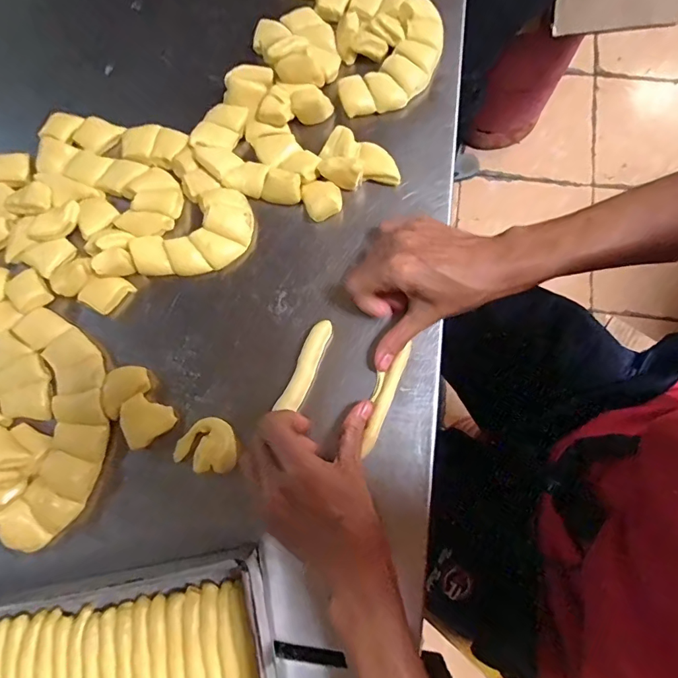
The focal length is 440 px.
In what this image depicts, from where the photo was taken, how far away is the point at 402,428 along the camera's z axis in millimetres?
383

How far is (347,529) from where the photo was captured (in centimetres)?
31.0

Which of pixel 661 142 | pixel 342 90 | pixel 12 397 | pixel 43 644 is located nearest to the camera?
pixel 43 644

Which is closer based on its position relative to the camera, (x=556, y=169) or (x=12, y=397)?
(x=12, y=397)

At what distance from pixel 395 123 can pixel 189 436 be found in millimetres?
361

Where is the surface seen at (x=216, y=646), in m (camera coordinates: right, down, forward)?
(-0.094, 0.236, 0.337)

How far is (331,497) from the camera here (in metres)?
0.314

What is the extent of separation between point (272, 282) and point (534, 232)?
0.764 ft

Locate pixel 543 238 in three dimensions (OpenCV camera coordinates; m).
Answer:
(0.163, -0.080, 0.345)

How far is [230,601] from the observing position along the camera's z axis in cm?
34.3

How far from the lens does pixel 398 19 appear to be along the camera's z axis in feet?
1.481

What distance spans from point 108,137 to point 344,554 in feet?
1.488

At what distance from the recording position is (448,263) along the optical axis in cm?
34.7

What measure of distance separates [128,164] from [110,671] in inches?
17.33

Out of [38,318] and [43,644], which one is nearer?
[43,644]

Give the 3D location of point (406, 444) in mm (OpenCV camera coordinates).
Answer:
(59, 92, 381)

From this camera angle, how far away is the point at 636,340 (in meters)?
0.657

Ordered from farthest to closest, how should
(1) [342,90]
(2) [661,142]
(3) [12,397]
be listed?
1. (2) [661,142]
2. (1) [342,90]
3. (3) [12,397]

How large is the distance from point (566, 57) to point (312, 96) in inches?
33.55

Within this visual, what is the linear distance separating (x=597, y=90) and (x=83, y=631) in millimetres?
1768

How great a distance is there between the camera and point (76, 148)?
0.444 m

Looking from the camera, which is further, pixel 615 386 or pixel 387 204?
pixel 615 386

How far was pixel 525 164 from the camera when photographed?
133.3 cm
